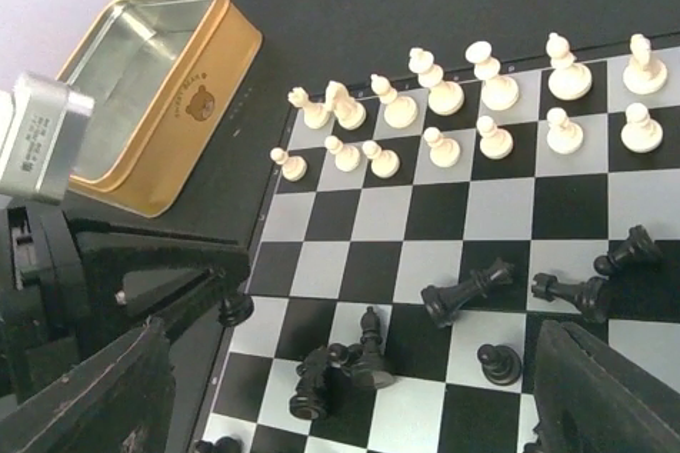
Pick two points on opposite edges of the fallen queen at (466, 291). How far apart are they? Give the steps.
Physical span ≈ 4.1 cm
Edge pixels: (427, 311), (514, 268)
Apparent span = √((514 - 427)² + (311 - 268)²) = 97 px
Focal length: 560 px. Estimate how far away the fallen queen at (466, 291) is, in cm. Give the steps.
Distance from the camera = focal length × physical span / apparent span = 560 × 4.1 / 97 = 23.7 cm
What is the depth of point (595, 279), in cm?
21.0
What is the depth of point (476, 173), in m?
0.278
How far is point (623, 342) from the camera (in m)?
0.208
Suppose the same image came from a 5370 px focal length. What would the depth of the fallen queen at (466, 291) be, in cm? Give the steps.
Distance from the camera = focal length × physical span / apparent span = 5370 × 4.1 / 97 = 227.0 cm
